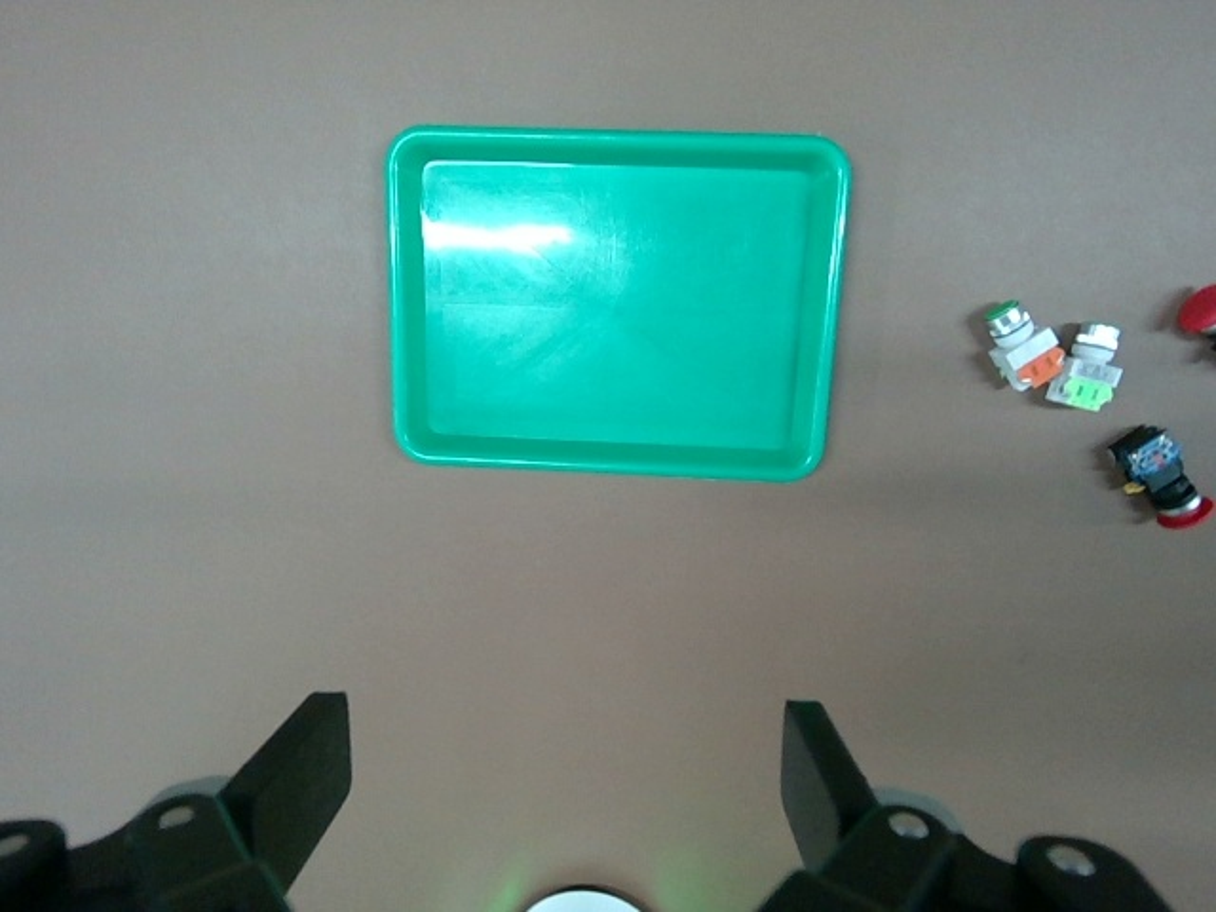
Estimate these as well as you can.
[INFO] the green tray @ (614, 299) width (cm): 33.6
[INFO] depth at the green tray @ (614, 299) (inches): 22.6
